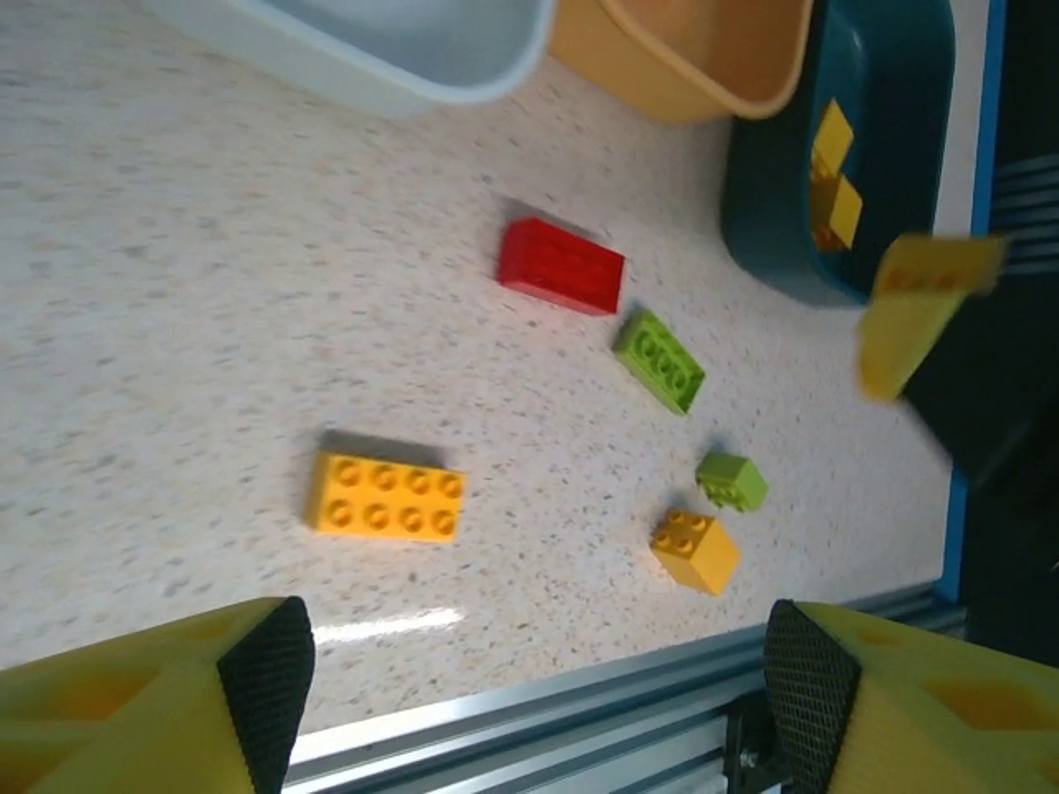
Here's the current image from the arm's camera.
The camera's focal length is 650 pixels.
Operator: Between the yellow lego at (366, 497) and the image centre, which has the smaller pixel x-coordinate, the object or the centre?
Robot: The object.
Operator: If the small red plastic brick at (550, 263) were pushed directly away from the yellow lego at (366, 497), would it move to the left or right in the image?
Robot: Right.
